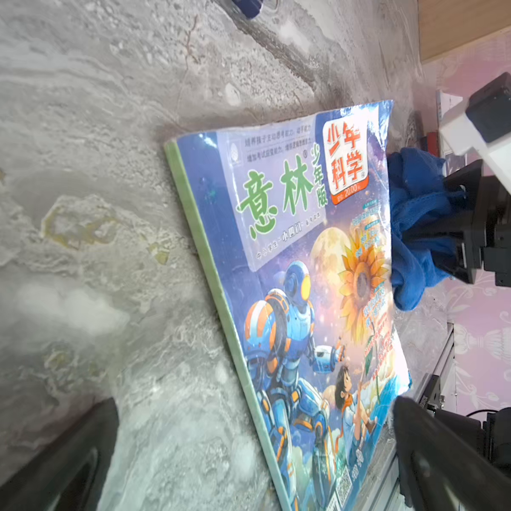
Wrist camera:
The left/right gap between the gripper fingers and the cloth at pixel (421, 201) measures 16 centimetres right.
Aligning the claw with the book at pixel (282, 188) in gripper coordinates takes 1 centimetre right and 5 centimetres up.
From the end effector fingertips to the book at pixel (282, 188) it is 10 centimetres.
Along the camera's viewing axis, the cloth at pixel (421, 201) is 28 centimetres out.
